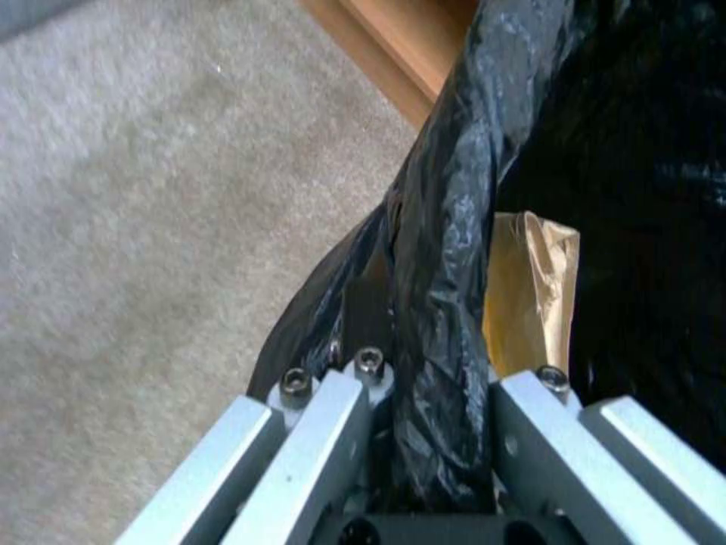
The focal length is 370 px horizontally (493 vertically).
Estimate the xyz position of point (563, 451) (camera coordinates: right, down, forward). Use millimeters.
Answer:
(39, 26, 70)

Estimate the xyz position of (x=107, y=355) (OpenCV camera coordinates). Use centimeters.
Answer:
(-22.5, 5.6, 32.5)

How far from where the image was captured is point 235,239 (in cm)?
41.5

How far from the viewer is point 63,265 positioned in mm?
335

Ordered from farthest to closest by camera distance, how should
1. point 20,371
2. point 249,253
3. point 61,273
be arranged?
point 249,253
point 61,273
point 20,371

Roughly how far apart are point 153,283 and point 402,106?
423 mm

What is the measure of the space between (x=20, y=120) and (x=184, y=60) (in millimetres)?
181

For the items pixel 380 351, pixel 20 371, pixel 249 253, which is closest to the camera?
pixel 380 351

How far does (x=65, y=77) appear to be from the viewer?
39.8 cm

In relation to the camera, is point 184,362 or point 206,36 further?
point 206,36

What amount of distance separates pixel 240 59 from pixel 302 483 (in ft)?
1.75

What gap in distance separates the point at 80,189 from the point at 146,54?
16.6 cm

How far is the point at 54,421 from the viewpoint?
0.29m

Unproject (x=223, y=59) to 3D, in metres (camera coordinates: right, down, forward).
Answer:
(-0.187, -0.215, 0.500)

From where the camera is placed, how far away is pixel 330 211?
484 mm

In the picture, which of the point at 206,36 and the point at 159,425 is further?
the point at 206,36

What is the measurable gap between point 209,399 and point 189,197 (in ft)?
0.56

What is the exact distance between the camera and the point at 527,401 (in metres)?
0.08

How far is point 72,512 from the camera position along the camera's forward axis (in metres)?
0.28

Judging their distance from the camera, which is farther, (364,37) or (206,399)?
(364,37)

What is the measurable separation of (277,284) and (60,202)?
0.21 meters

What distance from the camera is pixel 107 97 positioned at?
16.16 inches

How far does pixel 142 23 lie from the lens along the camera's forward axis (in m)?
0.46
